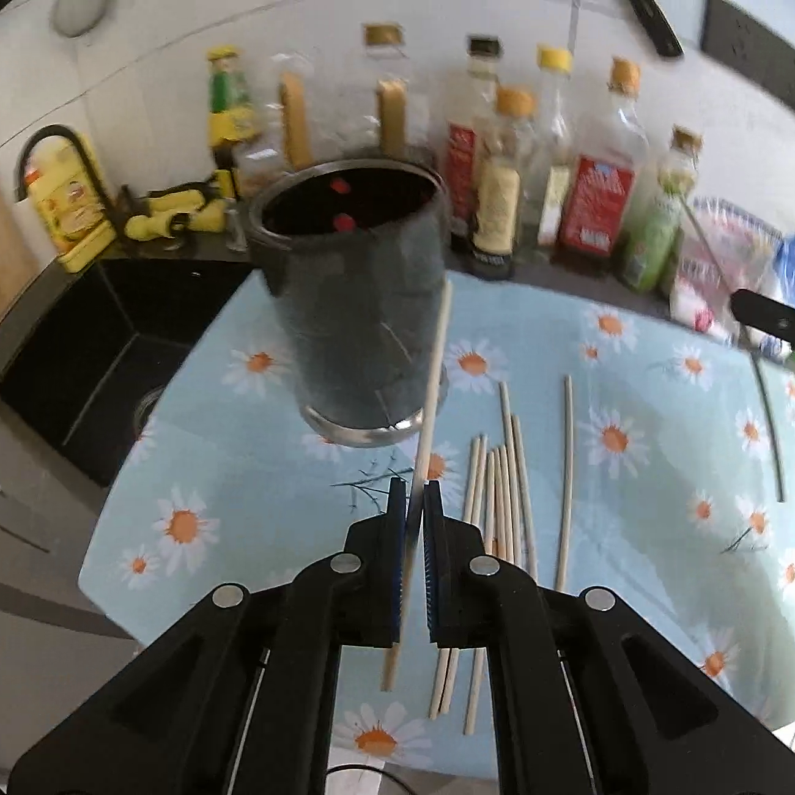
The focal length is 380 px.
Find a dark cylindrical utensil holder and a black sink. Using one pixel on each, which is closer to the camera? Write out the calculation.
Dark cylindrical utensil holder: pixel (351, 294), depth: about 16.7 cm
Black sink: pixel (101, 355), depth: about 53.1 cm
Depths: 16.7 < 53.1
Answer: dark cylindrical utensil holder
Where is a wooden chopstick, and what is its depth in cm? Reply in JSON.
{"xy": [434, 380], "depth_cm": 15.2}
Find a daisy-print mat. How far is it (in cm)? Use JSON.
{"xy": [657, 441], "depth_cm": 26.9}
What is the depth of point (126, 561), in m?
0.208
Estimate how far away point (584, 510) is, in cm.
23.9
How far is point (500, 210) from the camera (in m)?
0.311
